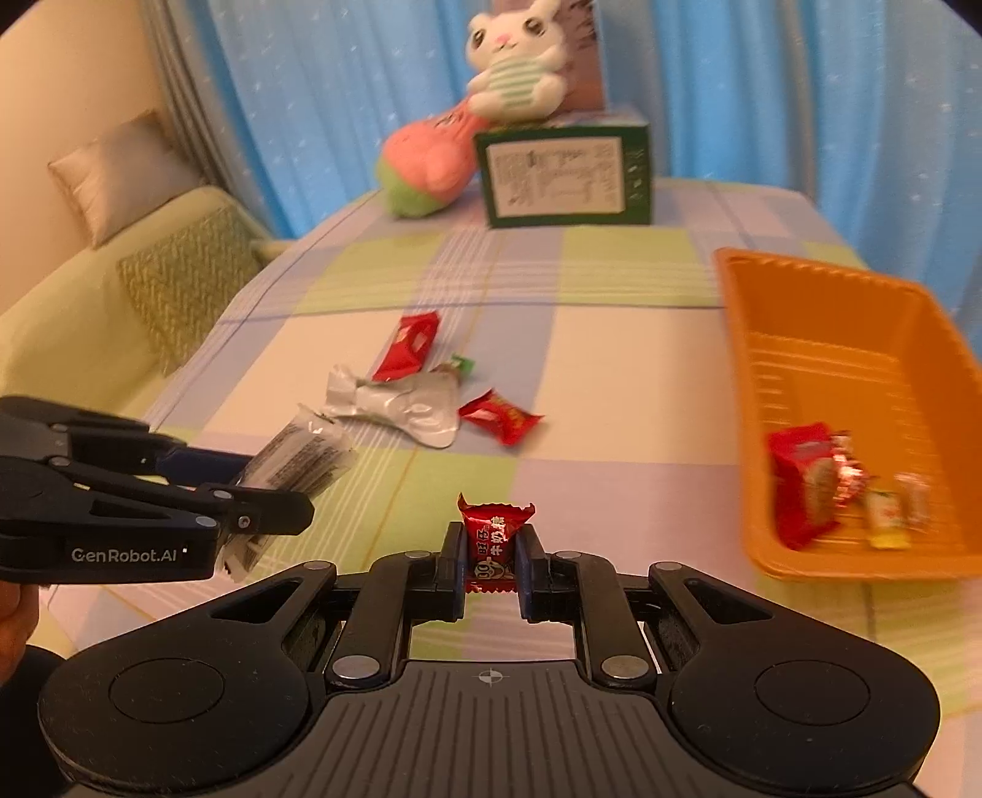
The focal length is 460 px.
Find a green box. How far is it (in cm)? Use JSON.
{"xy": [577, 167], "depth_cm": 46.6}
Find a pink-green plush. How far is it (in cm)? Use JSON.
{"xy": [428, 162], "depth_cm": 54.2}
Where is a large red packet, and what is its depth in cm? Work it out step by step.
Position in the image: (414, 339)
Endpoints: (393, 340), (426, 356)
Size in pixels = √((426 - 393)² + (356 - 340)²) = 37 px
Real size ≈ 3.0 cm
Depth = focal length × real size / size in pixels = 460 × 3.0 / 37 = 37.3 cm
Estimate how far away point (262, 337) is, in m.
0.464
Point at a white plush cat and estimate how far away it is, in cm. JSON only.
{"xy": [516, 51], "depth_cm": 40.8}
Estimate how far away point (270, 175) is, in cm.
118.7
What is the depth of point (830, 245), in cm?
43.3
